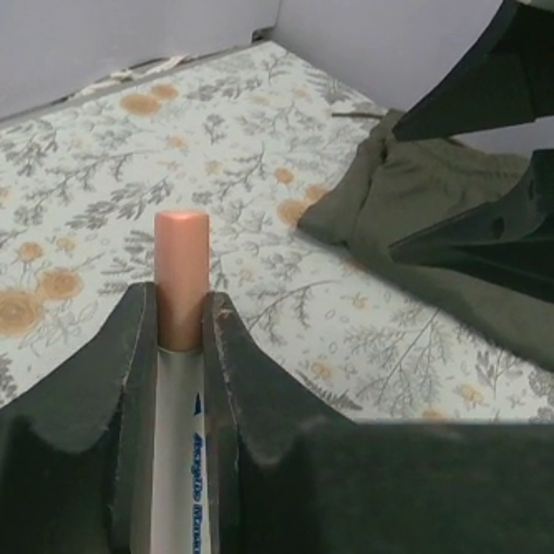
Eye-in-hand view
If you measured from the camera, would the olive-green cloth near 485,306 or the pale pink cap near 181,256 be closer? pale pink cap
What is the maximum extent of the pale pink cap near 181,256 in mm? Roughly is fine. 30
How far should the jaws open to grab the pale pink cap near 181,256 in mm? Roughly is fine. 12
